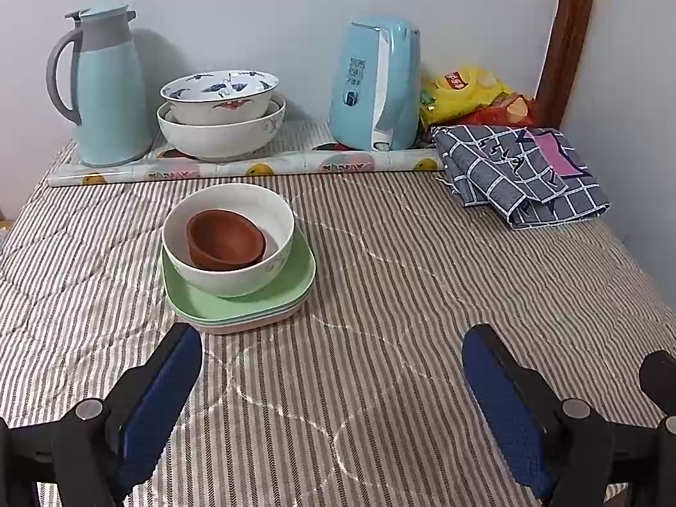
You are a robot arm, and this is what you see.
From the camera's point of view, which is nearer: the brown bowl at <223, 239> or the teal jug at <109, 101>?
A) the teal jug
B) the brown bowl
B)
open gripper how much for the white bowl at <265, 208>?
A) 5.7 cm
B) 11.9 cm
B)
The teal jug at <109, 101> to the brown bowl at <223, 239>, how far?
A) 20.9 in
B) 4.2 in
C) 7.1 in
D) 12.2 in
D)
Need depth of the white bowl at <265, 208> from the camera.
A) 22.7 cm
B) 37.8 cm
B)
